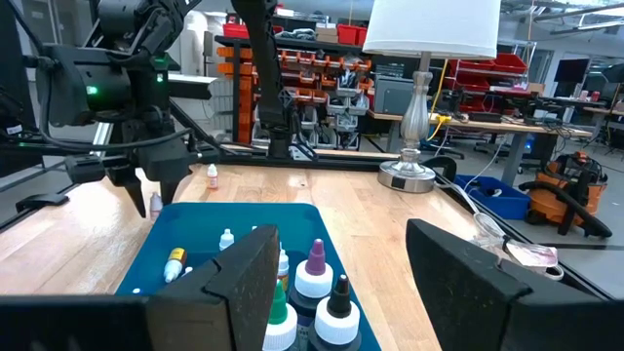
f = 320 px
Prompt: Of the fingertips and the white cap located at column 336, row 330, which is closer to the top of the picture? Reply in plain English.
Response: The fingertips are nearer the top of the picture than the white cap located at column 336, row 330.

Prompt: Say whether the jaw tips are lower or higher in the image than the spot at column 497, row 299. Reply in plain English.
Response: In the image, the jaw tips appear higher than the spot at column 497, row 299.

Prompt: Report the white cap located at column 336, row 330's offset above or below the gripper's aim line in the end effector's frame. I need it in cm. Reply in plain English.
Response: For the arm to point straight at the white cap located at column 336, row 330, its up/down shift in the end effector's frame is 9.6 cm down.

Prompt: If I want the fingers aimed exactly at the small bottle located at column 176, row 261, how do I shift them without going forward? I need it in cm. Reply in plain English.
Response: Roughly 16.3 cm to the left and 15.9 cm down.

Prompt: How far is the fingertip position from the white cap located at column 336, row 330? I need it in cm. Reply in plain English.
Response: My estimate: 10.8 cm.

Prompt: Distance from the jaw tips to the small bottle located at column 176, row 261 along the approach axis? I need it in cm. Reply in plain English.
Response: About 20.2 cm along the axis.

